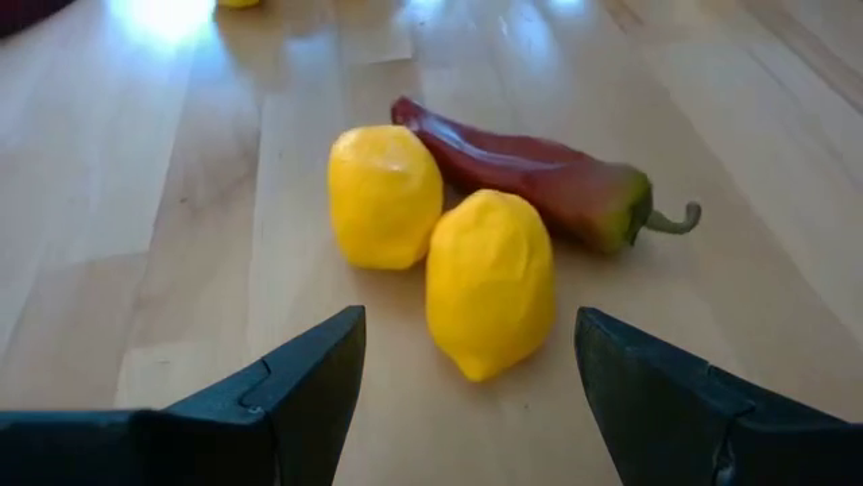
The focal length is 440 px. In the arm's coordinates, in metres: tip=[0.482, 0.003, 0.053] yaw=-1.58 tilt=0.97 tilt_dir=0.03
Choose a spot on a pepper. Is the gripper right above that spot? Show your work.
Pepper: pixel (588, 195)
Going straight down, the gripper lands at: (472, 386)
Gap right in the picture ≈ 0.047 m
Gap up in the picture ≈ 0.066 m
Picture right, in the arm's axes = (cos(yaw), sin(yaw)) = (cos(-1.58), sin(-1.58)) = (-0.009, -1.000)
Picture up, in the arm's axes = (-sin(yaw), cos(yaw)) = (1.000, -0.009)
Move = gap right × picture right + gap up × picture up = 0.047 × (-0.009, -1.000) + 0.066 × (1.000, -0.009) = (0.066, -0.048) m
Goal = tip + move = (0.482, 0.003) + (0.066, -0.048) = (0.548, -0.045) m
Length of the move = √(0.066² + (-0.048)²) = 0.082 m
Lined up (within 0.02 m)? 0.082 ≥ 0.02, so no
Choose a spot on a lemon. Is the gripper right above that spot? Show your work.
Lemon: pixel (490, 276)
Going straight down, the gripper lands at: (472, 386)
Gap right in the picture ≈ 0.006 m
Gap up in the picture ≈ 0.025 m
Picture right, in the arm's axes = (cos(yaw), sin(yaw)) = (cos(-1.58), sin(-1.58)) = (-0.009, -1.000)
Picture up, in the arm's axes = (-sin(yaw), cos(yaw)) = (1.000, -0.009)
Move = gap right × picture right + gap up × picture up = 0.006 × (-0.009, -1.000) + 0.025 × (1.000, -0.009) = (0.025, -0.006) m
Goal = tip + move = (0.482, 0.003) + (0.025, -0.006) = (0.507, -0.003) m
Length of the move = √(0.025² + (-0.006)²) = 0.026 m
Lined up (within 0.02 m)? 0.026 ≥ 0.02, so no
